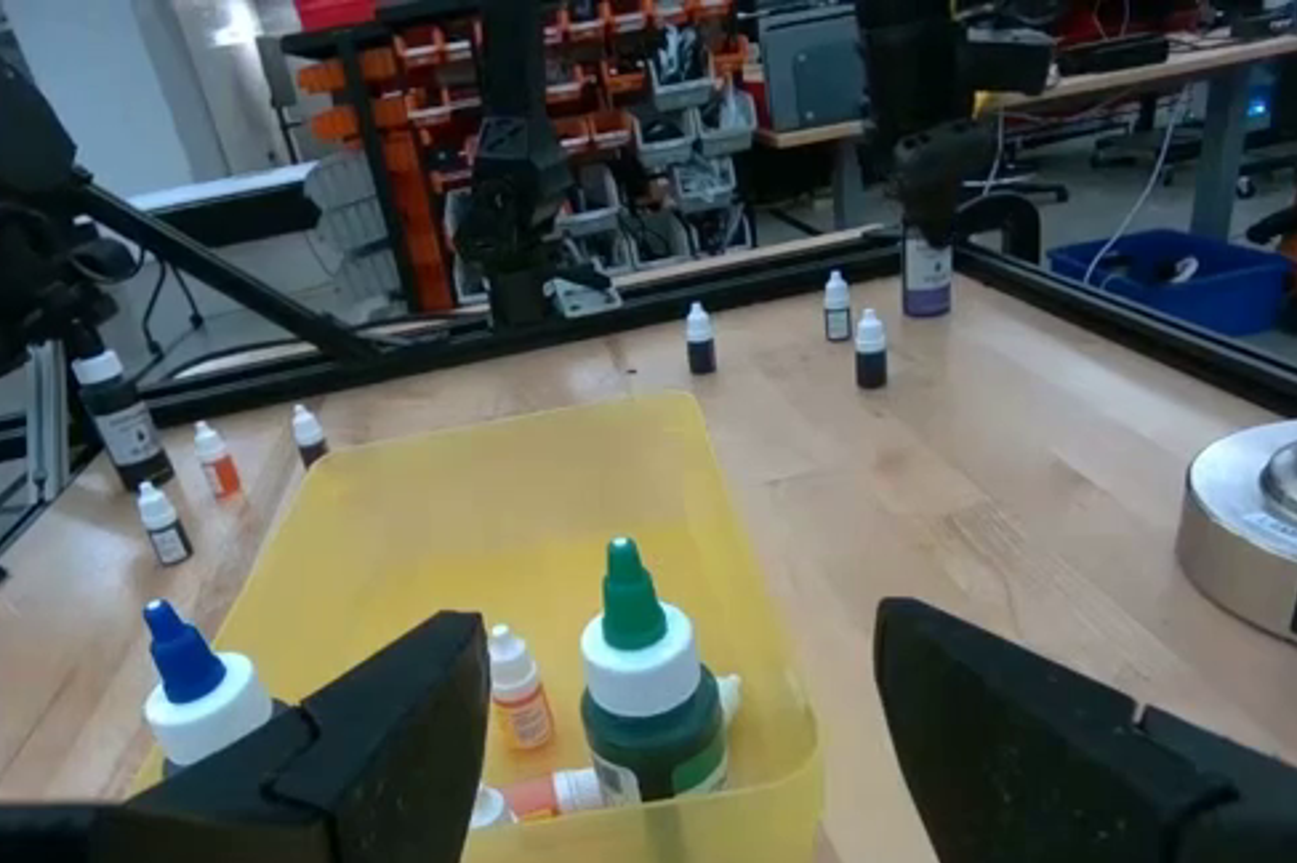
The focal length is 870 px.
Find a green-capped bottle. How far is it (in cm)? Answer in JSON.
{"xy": [648, 704], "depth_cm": 19.5}
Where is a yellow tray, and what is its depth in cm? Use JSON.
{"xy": [467, 518], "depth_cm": 43.5}
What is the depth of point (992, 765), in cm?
8.0
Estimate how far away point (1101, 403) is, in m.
0.47
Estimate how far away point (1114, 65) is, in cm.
208.1
